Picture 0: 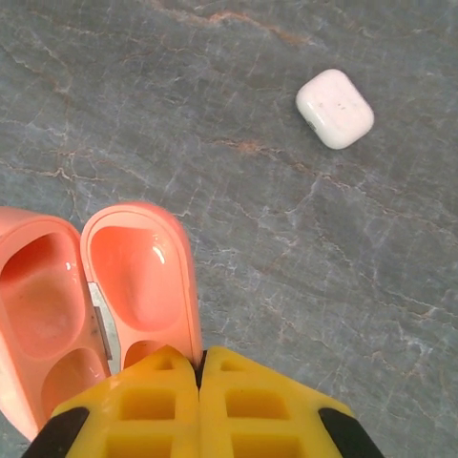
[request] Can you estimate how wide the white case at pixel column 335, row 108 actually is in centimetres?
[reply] 4.3 cm
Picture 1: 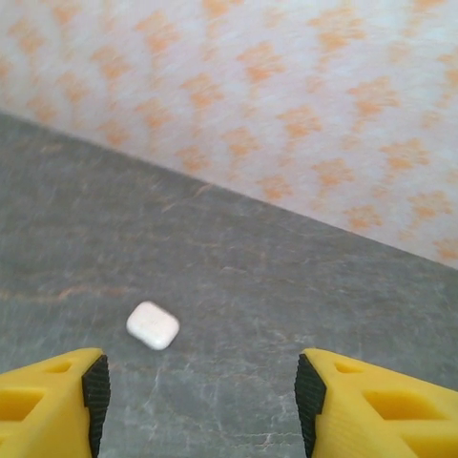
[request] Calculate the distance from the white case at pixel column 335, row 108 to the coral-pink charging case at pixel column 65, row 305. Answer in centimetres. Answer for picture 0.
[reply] 26.4 cm
